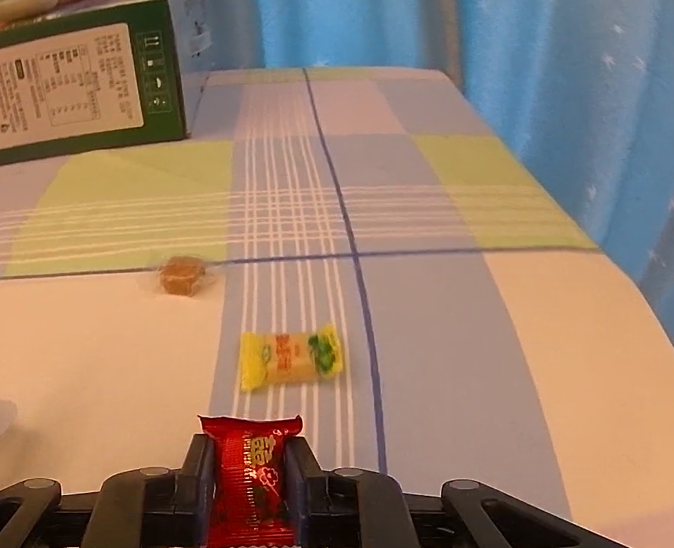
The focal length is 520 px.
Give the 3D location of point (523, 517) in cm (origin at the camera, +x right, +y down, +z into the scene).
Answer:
(3.3, 3.9, 7.8)

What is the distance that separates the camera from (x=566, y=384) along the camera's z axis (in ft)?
0.768

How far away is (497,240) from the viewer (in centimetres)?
32.3

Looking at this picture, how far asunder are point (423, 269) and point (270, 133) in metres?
0.216

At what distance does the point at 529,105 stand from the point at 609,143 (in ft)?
0.429

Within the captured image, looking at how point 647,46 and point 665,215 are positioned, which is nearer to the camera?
point 647,46

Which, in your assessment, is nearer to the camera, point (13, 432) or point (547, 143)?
point (13, 432)

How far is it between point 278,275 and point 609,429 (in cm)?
18.9

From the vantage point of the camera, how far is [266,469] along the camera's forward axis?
12.6 cm

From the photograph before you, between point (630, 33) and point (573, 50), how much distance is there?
92mm

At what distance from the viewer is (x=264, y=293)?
0.278 metres

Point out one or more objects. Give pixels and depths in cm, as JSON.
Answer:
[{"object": "green box", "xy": [73, 91], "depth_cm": 39.1}, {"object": "yellow candy", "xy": [291, 361], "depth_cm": 22.6}, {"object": "red wrapped candy", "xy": [250, 483], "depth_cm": 12.3}]

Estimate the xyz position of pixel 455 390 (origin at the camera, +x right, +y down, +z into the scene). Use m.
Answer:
(0.054, 0.051, 0.231)

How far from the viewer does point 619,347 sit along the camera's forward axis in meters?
0.254

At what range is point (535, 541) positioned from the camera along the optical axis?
0.240 feet

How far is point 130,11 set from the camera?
1.191 feet

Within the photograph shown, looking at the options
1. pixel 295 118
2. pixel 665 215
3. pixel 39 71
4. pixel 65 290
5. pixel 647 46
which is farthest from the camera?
pixel 665 215

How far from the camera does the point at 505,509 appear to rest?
81mm
